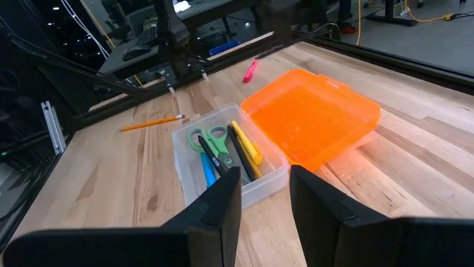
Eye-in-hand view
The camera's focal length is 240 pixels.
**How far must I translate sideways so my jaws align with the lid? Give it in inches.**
4.2 right

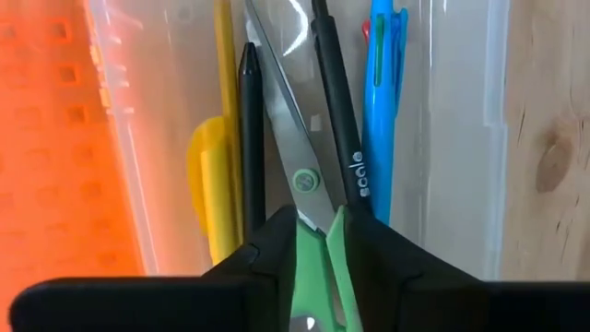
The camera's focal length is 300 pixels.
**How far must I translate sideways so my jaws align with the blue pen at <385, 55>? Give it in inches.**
1.0 right

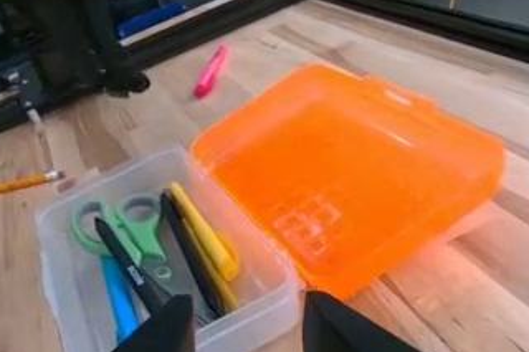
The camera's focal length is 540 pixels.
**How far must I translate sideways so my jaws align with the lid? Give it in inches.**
4.1 right

